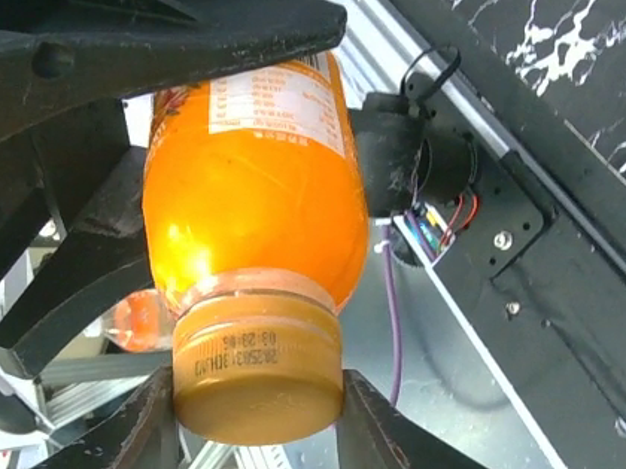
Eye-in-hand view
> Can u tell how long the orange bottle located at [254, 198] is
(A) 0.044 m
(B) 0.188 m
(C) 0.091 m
C
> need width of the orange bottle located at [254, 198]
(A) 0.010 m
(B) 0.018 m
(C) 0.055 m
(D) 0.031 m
C
